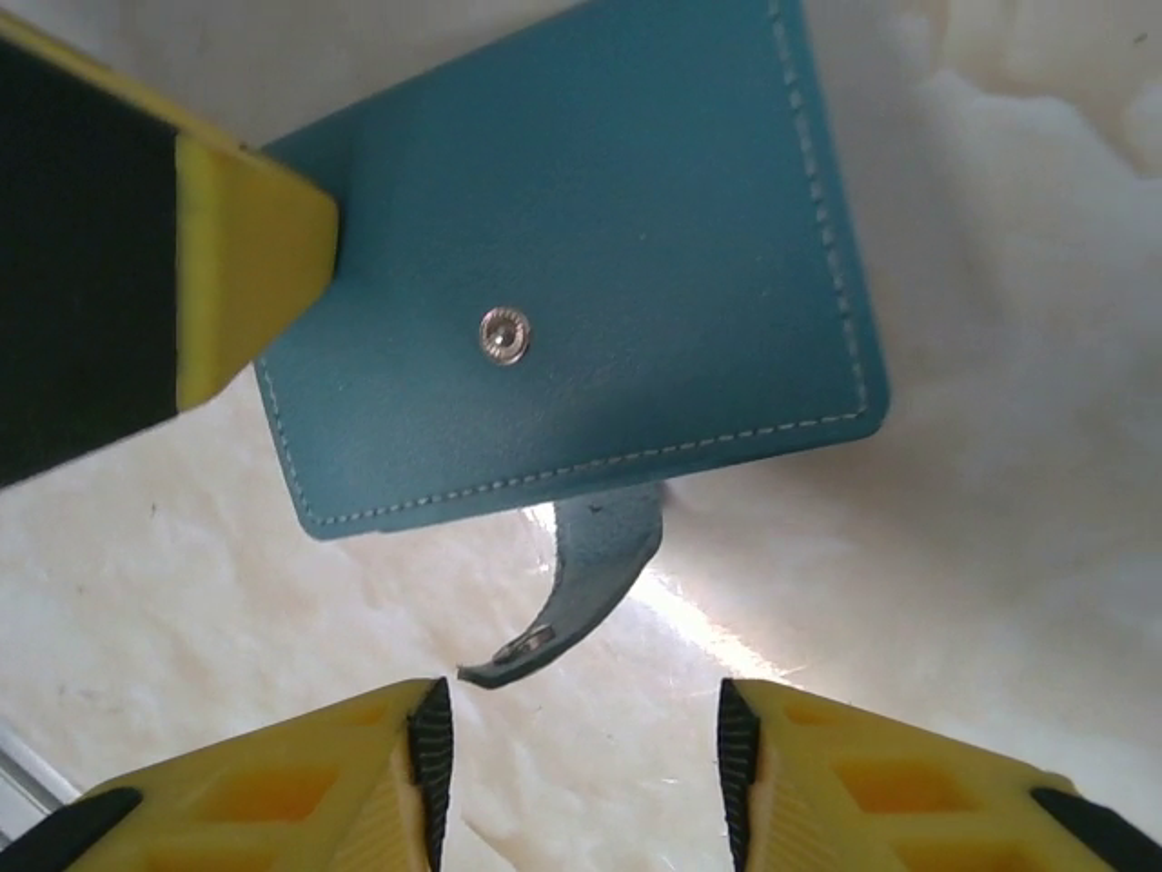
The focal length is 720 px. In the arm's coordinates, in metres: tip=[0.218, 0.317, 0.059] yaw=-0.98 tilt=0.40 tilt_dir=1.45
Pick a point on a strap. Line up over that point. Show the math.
Strap: at (607, 531)
Spot straight below the gripper: (662, 575)
Error right in the image ~ -0.010 m
Error up in the image ~ 0.008 m
Image right, in the arm's axes = (cos(yaw), sin(yaw)) = (cos(-0.98), sin(-0.98)) = (0.557, -0.830)
Image up, in the arm's axes = (-sin(yaw), cos(yaw)) = (0.830, 0.557)
Move = error right * image right + error up * image up = -0.010 * (0.557, -0.830) + 0.008 * (0.830, 0.557) = (0.001, 0.013) m
Goal = tip + move = (0.218, 0.317) + (0.001, 0.013) = (0.219, 0.330) m
Distance to move = sqrt(0.001**2 + 0.013**2) = 0.013 m
Lined up to begin with (within 0.02 m)? 0.013 < 0.02, so yes
